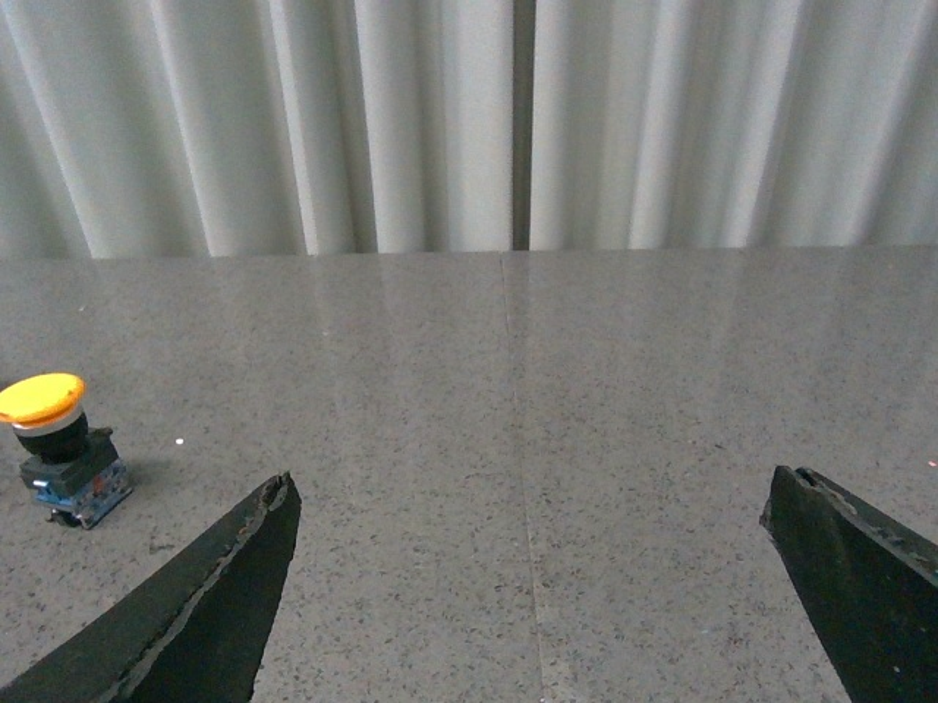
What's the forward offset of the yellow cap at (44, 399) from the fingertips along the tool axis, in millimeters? Approximately 152mm.
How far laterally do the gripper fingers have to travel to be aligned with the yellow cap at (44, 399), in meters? Left 0.211m.
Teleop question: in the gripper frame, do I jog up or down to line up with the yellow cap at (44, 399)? Down.
